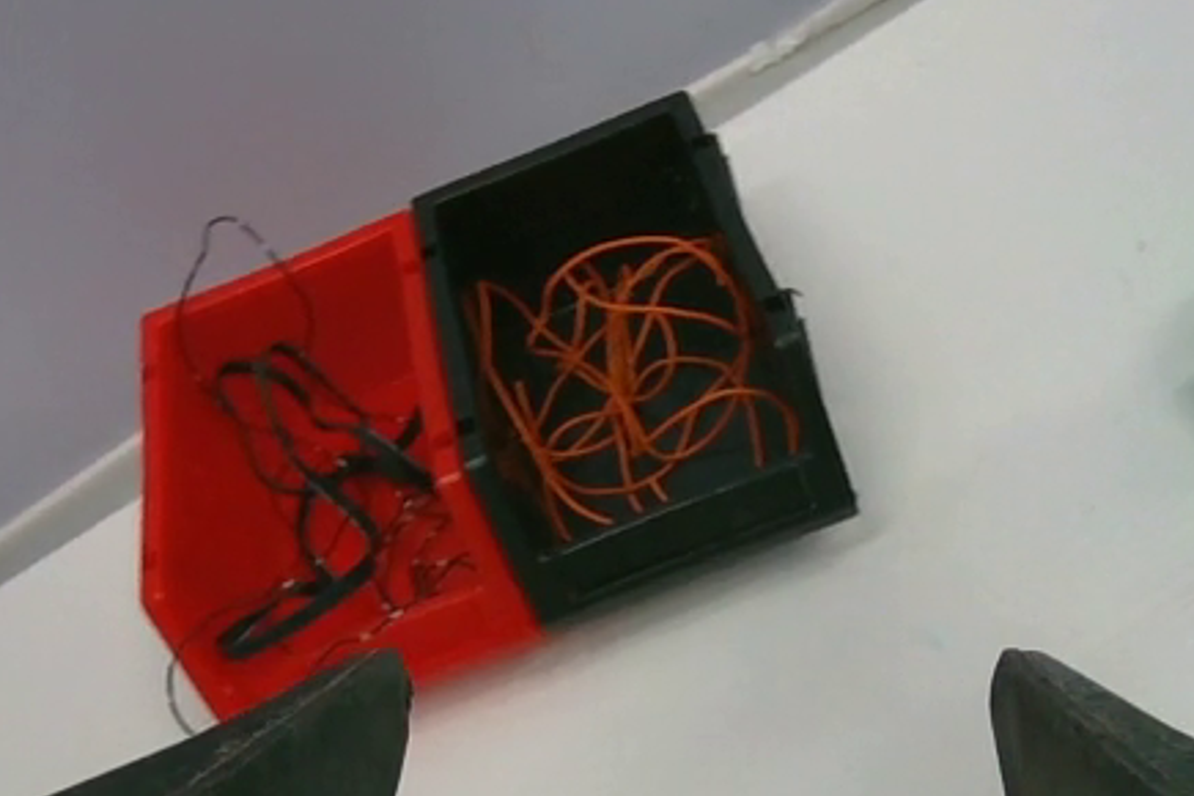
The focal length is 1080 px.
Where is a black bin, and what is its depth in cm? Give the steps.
Location: (789, 489)
Opposite edges: (457, 416), (788, 296)
Span in the image = sqrt((788 - 457)^2 + (416 - 296)^2) = 352 px
True span ≈ 11.8 cm
Distance = focal length * true span / span in the image = 1080 * 11.8 / 352 = 36.2 cm
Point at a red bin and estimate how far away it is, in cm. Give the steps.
Location: (199, 525)
Opposite edges: (143, 528), (458, 431)
Span in the image = sqrt((458 - 143)^2 + (528 - 431)^2) = 330 px
True span ≈ 11.9 cm
Distance = focal length * true span / span in the image = 1080 * 11.9 / 330 = 38.9 cm
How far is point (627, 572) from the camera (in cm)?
37.2
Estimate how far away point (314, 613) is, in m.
0.366
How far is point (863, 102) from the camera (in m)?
0.504
